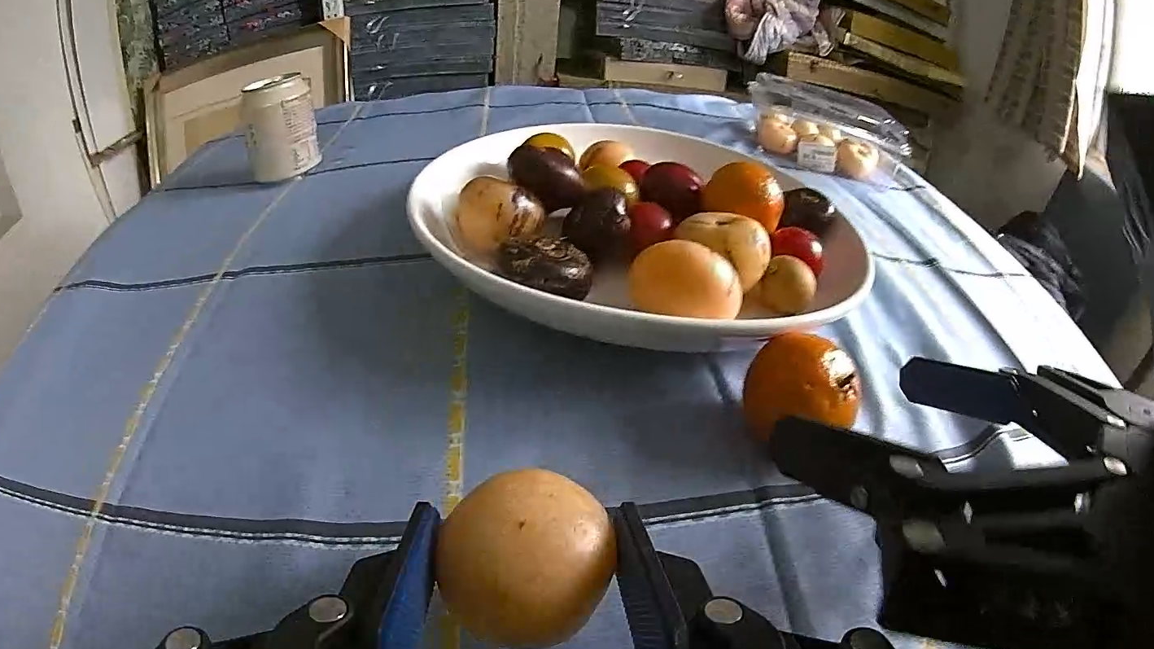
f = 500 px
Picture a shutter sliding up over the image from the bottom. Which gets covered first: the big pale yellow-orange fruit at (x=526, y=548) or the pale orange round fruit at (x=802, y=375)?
the big pale yellow-orange fruit

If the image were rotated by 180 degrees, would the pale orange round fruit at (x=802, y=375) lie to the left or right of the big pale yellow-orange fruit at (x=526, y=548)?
left

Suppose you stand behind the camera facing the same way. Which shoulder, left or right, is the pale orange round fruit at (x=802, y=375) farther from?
left

